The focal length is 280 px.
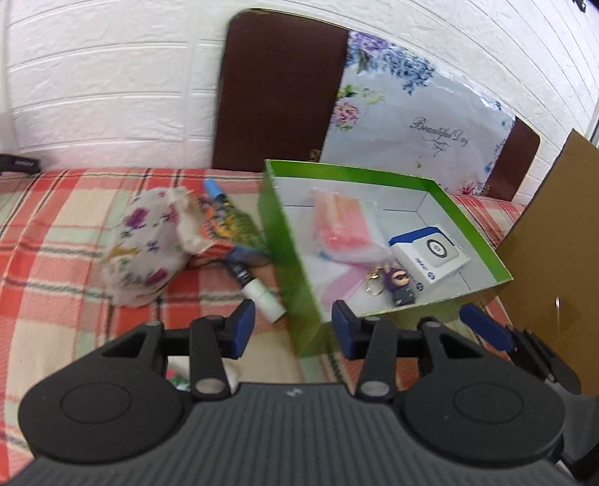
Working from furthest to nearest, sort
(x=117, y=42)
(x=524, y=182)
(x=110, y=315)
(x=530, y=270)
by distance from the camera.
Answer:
1. (x=524, y=182)
2. (x=530, y=270)
3. (x=117, y=42)
4. (x=110, y=315)

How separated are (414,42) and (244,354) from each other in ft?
1.652

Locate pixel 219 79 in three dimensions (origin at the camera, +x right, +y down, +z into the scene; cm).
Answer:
(-10.2, -22.6, 33.2)

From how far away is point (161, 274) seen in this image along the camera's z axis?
0.630ft

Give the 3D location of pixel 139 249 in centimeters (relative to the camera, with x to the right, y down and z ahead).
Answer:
(-11.6, 0.6, 19.0)

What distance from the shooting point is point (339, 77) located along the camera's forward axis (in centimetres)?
35.0

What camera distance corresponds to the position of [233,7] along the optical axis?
26.3 cm

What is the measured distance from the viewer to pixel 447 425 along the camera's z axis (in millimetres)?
44

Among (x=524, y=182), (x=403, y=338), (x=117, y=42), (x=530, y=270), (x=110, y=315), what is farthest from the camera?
(x=524, y=182)

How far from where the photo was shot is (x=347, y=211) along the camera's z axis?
0.330 m

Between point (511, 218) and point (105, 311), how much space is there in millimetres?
837

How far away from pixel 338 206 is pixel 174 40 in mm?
316

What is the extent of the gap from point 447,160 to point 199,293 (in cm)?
53.4

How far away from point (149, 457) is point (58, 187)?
42.0 cm

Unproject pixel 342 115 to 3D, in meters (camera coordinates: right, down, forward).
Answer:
(0.076, -0.194, 0.393)

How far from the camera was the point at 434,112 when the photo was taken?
1.375 ft

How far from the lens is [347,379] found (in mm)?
217

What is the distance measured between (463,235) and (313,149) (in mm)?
266

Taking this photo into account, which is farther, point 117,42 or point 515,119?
point 515,119

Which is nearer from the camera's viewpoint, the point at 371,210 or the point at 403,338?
the point at 403,338

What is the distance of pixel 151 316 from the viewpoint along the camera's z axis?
21.6 cm

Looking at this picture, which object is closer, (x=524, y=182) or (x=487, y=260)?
(x=487, y=260)

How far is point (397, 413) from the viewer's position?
5.3 centimetres
